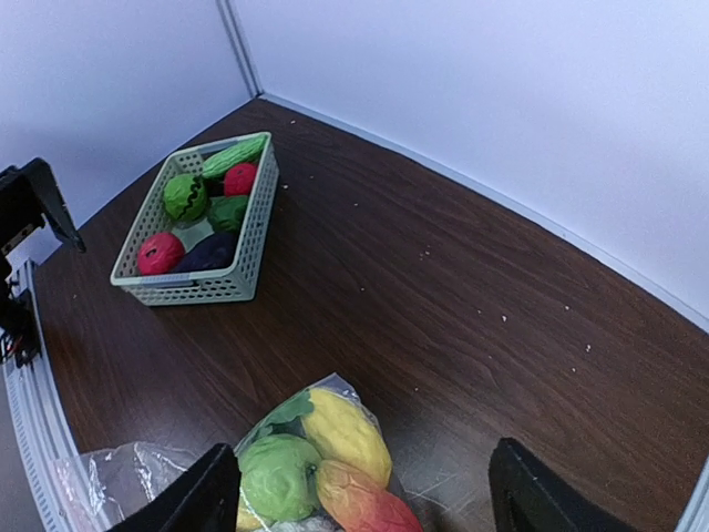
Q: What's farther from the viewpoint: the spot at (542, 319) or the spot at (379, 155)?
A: The spot at (379, 155).
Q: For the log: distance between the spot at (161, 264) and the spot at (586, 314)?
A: 57.4 centimeters.
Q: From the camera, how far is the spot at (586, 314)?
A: 41.0 centimeters.
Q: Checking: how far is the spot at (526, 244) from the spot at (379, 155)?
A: 29.9 centimeters.
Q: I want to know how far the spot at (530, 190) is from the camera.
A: 51.6 centimeters.
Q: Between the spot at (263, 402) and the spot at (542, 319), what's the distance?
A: 34.7 centimeters.
